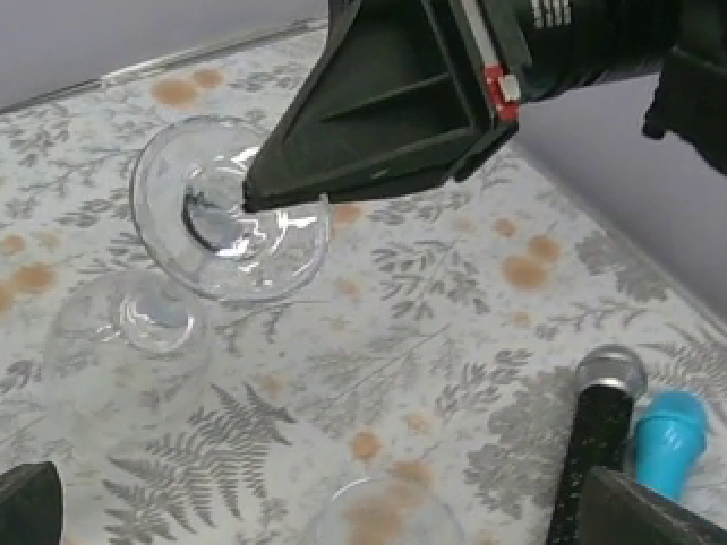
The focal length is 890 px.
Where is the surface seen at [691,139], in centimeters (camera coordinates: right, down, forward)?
(12.5, -5.0, 35.1)

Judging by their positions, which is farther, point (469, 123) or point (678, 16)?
point (678, 16)

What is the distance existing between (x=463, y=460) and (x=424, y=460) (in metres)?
0.028

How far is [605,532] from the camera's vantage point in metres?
0.136

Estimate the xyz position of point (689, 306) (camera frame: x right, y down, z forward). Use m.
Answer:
(0.279, 0.030, 0.772)

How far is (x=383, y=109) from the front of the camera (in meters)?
0.320

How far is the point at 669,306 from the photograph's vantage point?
767 millimetres

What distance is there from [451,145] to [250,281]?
0.087 metres

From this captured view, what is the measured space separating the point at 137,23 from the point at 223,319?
13.00 inches

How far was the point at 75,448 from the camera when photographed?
1.822 feet

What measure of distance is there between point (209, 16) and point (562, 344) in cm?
46.3

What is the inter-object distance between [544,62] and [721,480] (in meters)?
0.429

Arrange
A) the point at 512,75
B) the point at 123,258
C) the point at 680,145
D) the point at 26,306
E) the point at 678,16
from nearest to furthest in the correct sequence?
the point at 512,75 < the point at 678,16 < the point at 26,306 < the point at 123,258 < the point at 680,145

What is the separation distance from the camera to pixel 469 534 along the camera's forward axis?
57.2 centimetres

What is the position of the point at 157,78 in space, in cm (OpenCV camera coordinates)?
(-19.0, -17.7, 83.9)

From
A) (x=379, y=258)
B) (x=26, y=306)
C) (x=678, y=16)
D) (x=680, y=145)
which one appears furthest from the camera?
(x=680, y=145)

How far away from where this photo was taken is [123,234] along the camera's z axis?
694mm

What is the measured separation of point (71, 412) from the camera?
57.4 centimetres

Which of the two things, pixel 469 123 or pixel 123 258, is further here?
pixel 123 258

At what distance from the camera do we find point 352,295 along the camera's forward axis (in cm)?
69.9

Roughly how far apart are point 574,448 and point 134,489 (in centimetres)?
29.7

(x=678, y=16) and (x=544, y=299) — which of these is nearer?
(x=678, y=16)

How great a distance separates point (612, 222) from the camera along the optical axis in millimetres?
859
